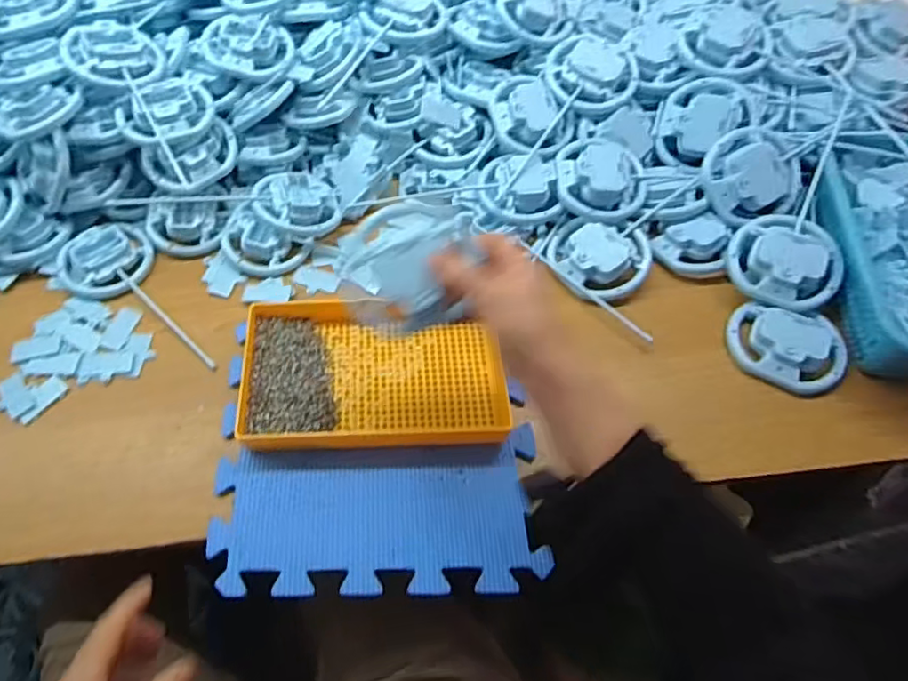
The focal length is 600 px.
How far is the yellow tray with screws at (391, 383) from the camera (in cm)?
57.3
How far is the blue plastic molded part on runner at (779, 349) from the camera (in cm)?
58.0
